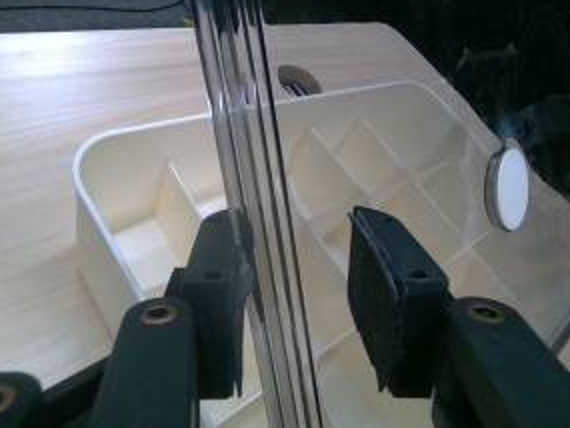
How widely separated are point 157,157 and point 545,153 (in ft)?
0.713

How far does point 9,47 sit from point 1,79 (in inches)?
1.33

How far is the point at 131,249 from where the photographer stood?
0.246 metres

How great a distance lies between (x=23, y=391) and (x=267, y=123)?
0.190 feet

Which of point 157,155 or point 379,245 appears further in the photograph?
point 157,155

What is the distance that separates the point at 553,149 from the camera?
0.859ft

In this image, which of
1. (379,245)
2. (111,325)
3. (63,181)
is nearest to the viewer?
(379,245)

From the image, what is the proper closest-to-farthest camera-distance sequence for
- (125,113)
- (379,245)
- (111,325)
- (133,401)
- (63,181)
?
(133,401) < (379,245) < (111,325) < (63,181) < (125,113)

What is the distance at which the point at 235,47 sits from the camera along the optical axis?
7.7 centimetres

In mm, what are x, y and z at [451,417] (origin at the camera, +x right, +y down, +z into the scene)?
(26, 32, 70)

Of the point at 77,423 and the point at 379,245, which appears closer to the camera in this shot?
the point at 77,423

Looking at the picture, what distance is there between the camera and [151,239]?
10.05 inches

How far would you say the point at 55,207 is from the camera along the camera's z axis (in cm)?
24.2

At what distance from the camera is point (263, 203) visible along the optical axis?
0.086 meters

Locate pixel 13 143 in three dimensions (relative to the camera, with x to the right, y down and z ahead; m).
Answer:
(-0.165, -0.043, 0.252)

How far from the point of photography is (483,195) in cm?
22.3

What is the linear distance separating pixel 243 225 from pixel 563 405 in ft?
0.190

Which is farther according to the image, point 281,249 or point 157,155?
point 157,155

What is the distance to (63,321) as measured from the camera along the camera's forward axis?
0.691ft

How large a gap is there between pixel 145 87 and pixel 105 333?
19.5 centimetres

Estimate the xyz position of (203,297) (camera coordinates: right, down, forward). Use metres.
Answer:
(-0.015, 0.015, 0.076)

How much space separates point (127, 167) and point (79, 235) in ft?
0.135

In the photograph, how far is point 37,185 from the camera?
24.4 cm
